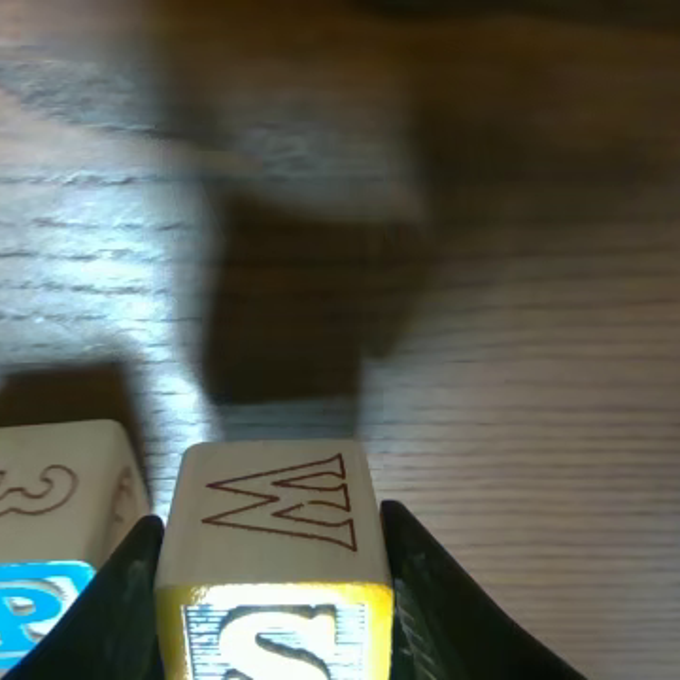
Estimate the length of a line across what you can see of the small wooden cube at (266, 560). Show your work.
True size ≈ 2.9 cm
Endpoints: (161, 560), (386, 560)
Apparent size = 386 − 161 = 225 px
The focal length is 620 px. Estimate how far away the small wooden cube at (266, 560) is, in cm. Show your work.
Depth = focal length × true size ÷ apparent size = 620 × 2.9 ÷ 225 = 8.0 cm
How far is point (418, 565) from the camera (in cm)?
7.3
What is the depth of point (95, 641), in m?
0.061
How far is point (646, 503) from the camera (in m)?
0.130
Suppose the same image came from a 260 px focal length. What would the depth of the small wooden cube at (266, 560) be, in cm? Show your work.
Depth = focal length × true size ÷ apparent size = 260 × 2.9 ÷ 225 = 3.4 cm
